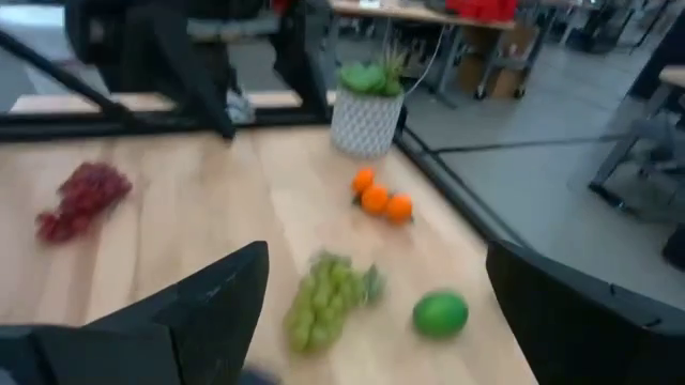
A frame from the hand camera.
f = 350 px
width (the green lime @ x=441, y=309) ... 62 mm
